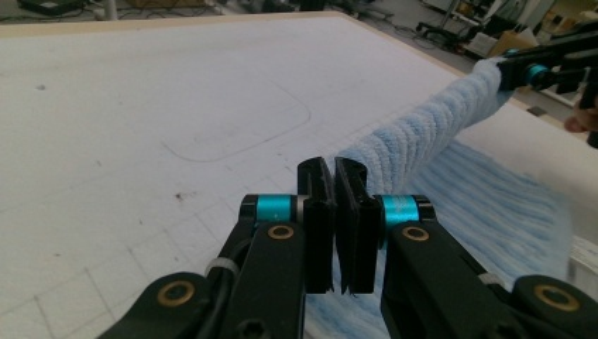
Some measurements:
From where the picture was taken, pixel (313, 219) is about 78mm away.
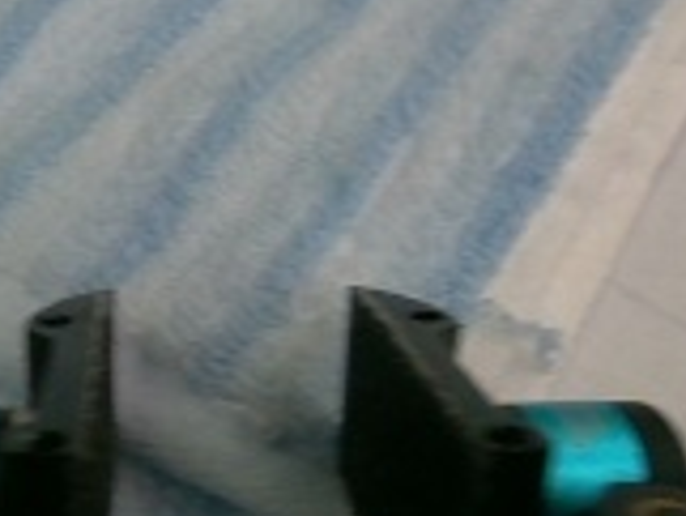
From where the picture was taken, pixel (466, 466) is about 74mm away.
